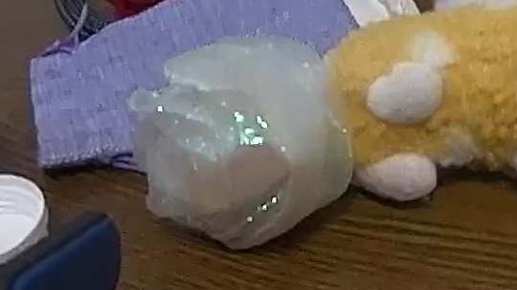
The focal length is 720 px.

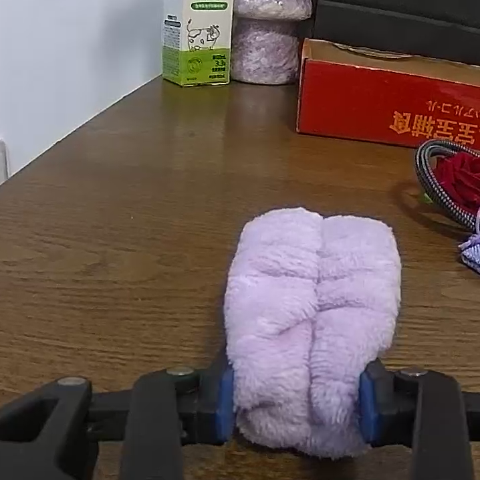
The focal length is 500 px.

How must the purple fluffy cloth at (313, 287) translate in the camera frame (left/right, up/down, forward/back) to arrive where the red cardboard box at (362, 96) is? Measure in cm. right by 5 cm, up by 14 cm, forward by 30 cm
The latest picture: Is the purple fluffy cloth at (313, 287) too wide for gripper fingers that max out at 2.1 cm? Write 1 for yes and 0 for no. 1
